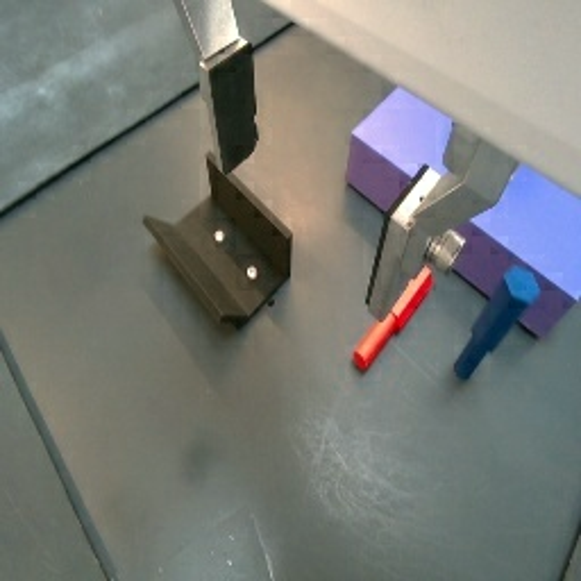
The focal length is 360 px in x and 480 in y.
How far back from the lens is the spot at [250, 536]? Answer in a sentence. Looking through the camera, the spot at [250, 536] is about 25.9 centimetres away.
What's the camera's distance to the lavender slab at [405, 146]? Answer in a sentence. The z-distance from the camera to the lavender slab at [405, 146] is 36.3 centimetres.
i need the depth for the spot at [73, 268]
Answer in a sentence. The photo places the spot at [73, 268] at a depth of 36.2 centimetres.
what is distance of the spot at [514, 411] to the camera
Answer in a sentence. Along the camera's viewing axis, the spot at [514, 411] is 30.0 centimetres out.
